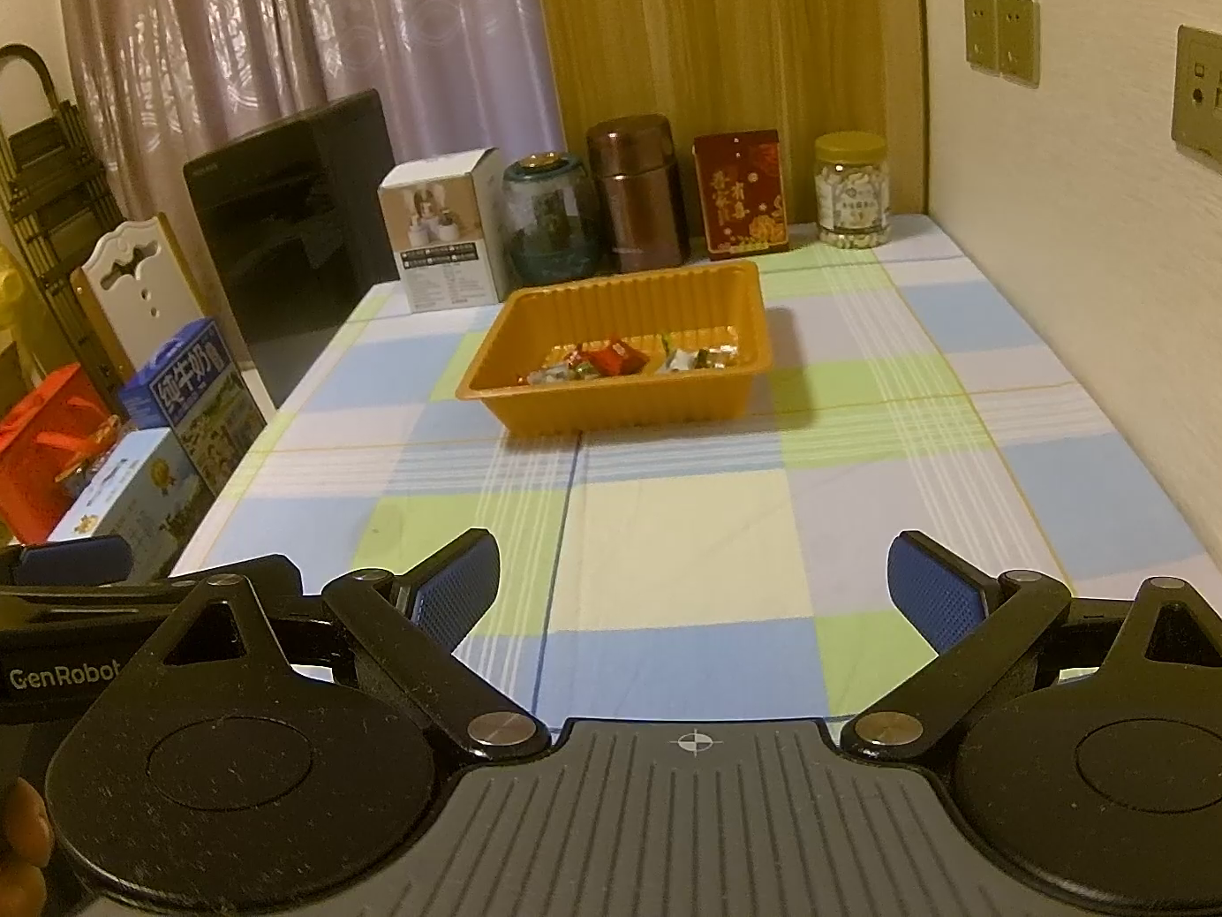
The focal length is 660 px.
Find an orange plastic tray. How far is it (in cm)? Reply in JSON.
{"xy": [693, 305], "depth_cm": 70.0}
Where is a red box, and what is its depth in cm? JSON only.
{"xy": [737, 169], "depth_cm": 78.9}
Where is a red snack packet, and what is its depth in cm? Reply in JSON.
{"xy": [619, 356], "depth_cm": 63.3}
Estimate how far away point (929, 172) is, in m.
0.892
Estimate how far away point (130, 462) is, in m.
0.738
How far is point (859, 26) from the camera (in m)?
0.777
